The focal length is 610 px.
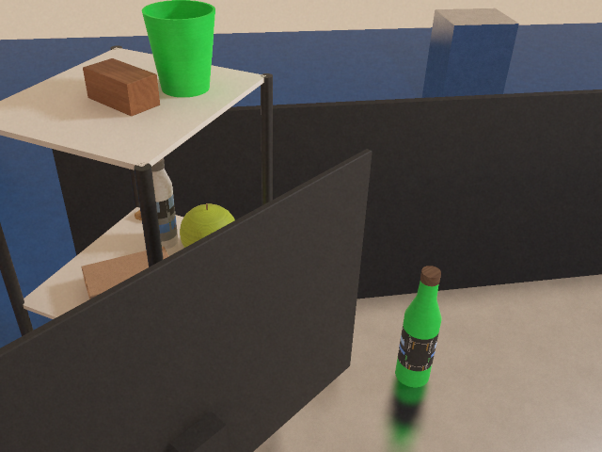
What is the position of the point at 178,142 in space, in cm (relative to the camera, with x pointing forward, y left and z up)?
(62.9, 12.7, 8.6)

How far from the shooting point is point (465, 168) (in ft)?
4.834

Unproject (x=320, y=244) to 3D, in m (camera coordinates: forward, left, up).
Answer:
(0.692, -0.022, -0.021)

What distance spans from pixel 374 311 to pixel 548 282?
0.395 metres

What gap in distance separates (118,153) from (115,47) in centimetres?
32.6

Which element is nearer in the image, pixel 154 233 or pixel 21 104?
pixel 154 233

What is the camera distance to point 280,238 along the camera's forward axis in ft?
2.059

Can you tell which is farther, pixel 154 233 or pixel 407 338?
pixel 407 338

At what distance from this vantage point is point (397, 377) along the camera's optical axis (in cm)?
106.4

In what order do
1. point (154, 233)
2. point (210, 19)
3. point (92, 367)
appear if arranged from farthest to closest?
point (210, 19) > point (154, 233) > point (92, 367)

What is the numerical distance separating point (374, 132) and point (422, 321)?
0.545 meters

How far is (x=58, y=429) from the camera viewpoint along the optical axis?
497mm

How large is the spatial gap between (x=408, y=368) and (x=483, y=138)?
65.2 cm

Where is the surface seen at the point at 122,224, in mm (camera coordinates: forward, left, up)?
(960, 281, 2)

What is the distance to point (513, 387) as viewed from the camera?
105.5 centimetres

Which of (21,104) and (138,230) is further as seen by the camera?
(138,230)

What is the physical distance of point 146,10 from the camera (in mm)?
693

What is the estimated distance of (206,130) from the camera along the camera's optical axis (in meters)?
1.299

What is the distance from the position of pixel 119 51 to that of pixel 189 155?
488 millimetres

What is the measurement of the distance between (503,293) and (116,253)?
788 mm

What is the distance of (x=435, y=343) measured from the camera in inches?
39.47

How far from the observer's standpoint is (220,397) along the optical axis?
66.3 cm

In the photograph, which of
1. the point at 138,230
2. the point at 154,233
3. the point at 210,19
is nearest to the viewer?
the point at 154,233
